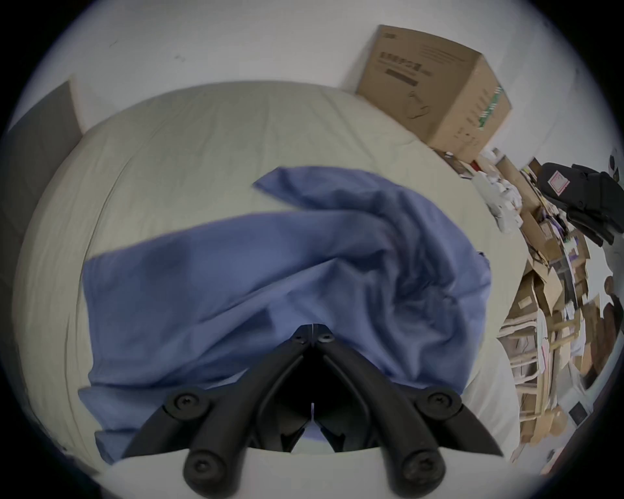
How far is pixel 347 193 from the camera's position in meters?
0.224

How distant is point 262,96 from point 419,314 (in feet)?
2.252

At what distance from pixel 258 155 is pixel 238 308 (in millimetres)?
241

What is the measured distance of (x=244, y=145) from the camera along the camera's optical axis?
0.279m

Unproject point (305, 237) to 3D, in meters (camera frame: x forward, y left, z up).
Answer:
(0.195, 0.007, 0.013)

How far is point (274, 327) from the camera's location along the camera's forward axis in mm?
154

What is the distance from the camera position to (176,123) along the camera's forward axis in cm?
29.2

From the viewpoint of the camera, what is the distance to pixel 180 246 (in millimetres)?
160

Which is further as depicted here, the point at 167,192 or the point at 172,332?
the point at 167,192

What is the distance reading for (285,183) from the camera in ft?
0.772

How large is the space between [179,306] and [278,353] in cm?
12.4

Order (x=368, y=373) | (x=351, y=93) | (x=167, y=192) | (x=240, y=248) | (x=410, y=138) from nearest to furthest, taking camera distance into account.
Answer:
(x=368, y=373)
(x=240, y=248)
(x=167, y=192)
(x=410, y=138)
(x=351, y=93)

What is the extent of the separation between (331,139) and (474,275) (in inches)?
14.44

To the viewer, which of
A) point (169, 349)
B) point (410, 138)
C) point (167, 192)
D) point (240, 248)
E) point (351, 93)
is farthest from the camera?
point (351, 93)

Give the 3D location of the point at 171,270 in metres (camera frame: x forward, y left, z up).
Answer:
(0.149, 0.140, -0.020)

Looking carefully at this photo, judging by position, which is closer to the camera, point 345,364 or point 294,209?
point 345,364

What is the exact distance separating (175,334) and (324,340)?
137mm

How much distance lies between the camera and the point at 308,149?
30.9 cm

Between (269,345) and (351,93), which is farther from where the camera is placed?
(351,93)

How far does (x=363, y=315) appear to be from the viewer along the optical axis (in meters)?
0.168

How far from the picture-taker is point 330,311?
17.1 cm

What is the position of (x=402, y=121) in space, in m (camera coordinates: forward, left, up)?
(0.623, -0.399, 0.568)

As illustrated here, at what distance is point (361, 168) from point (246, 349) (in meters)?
0.332
